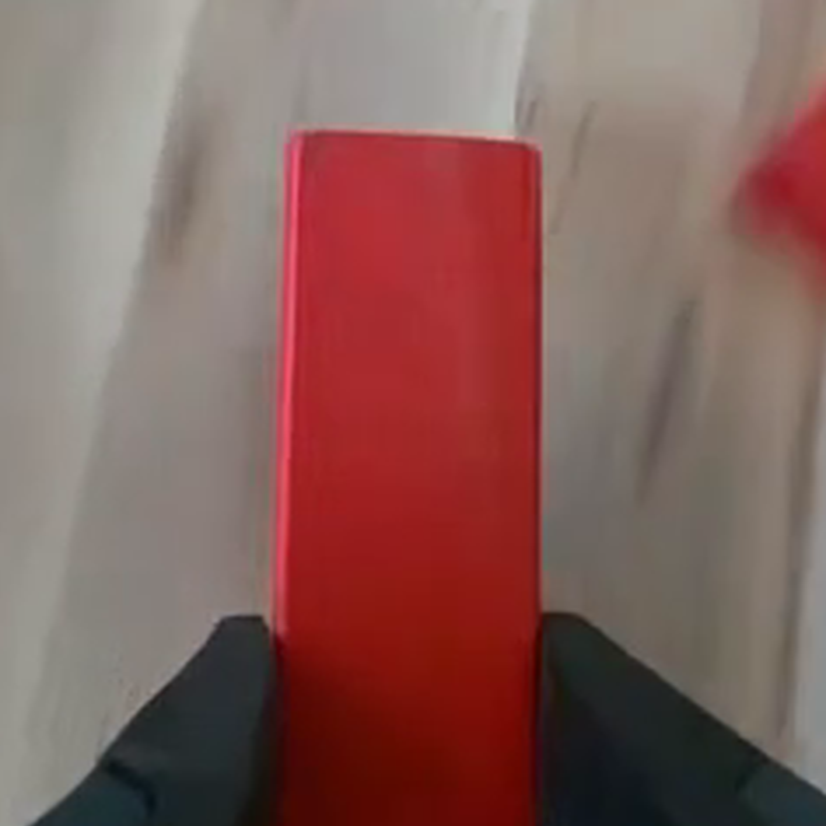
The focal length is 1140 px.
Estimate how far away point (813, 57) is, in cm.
15.1
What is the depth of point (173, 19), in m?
0.152
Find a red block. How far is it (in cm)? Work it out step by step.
Location: (411, 225)
Edge pixels: (278, 546), (537, 546)
Apparent span = 537 - 278 = 259 px
Real span ≈ 2.3 cm
Distance from the camera = focal length * real span / apparent span = 1140 * 2.3 / 259 = 10.1 cm
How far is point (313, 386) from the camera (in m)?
0.105
